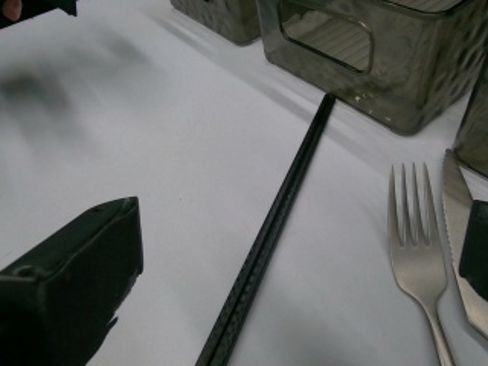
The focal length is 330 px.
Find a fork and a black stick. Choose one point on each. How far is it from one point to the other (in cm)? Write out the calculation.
Fork: pixel (414, 244), depth ≈ 16.2 cm
Black stick: pixel (223, 337), depth ≈ 14.8 cm
Gap across the image ≈ 9.9 cm
Depth gap = 16.2 - 14.8 = 1.4 cm
Distance = √(gap across the image² + depth gap²) = √(9.9² + 1.4²) = 10.0 cm
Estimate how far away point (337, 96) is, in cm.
23.6
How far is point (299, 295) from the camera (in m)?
0.156
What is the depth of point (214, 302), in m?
0.160
